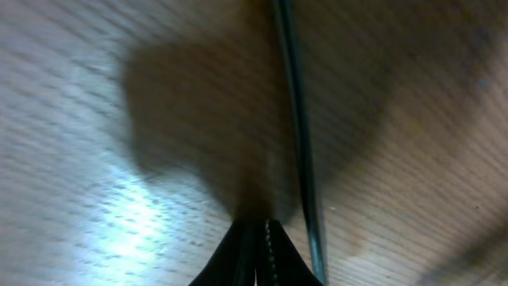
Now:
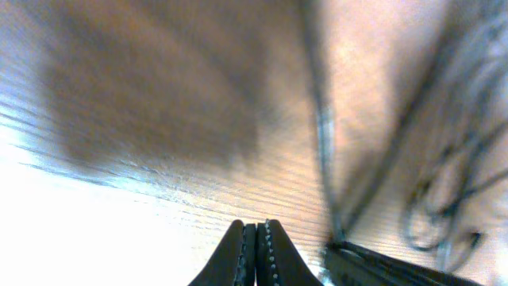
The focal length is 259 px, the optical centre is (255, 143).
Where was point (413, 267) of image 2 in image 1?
moved
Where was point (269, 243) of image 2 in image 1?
on the gripper
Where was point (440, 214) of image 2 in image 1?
out of view
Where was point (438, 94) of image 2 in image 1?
out of view
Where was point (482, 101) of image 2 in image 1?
out of view
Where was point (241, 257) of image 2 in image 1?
on the gripper
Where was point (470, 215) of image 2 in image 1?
out of view
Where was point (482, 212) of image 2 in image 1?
out of view
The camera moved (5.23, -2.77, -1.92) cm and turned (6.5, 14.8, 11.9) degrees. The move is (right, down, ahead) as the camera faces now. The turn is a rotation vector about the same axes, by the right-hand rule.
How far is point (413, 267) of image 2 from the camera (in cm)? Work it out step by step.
Same point in image 1: it moved, so can't triangulate
Depth ≈ 14.4 cm
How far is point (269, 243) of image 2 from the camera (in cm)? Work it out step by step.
Same point in image 1: it moves with the camera, so can't triangulate
Depth ≈ 7.5 cm
